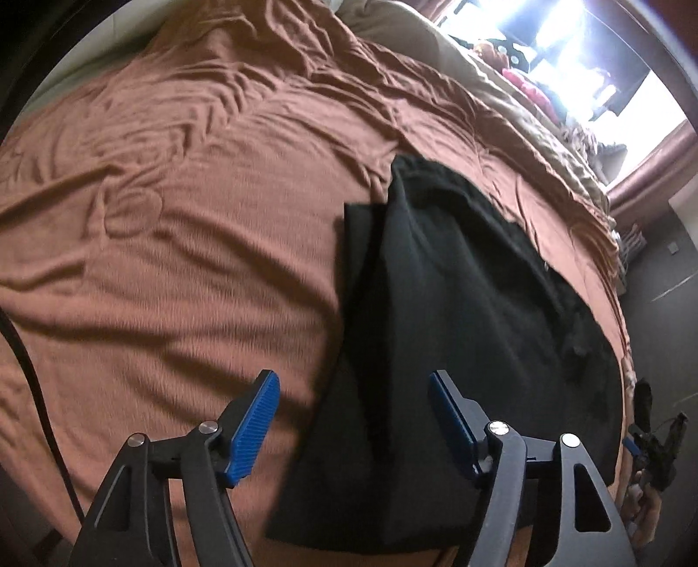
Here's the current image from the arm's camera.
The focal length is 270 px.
Where in the image do you see the black garment, and how far from the camera (in inches)? If something is missing from the image, reply 'null'. -> (445, 314), 8 in
Where in the image do you see a brown bedsheet, and how far from the camera (in inches)? If something is missing from the image, reply 'null'. -> (184, 217), 7 in
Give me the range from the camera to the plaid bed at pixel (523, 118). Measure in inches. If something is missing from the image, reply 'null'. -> null
